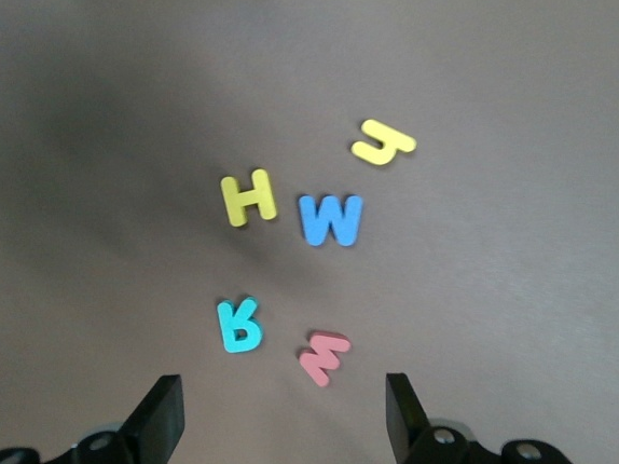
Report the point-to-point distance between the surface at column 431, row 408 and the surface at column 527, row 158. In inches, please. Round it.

About 7 inches

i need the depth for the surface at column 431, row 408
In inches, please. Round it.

About 11 inches

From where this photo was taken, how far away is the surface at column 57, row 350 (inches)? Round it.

About 11 inches

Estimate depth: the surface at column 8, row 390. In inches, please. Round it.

About 12 inches

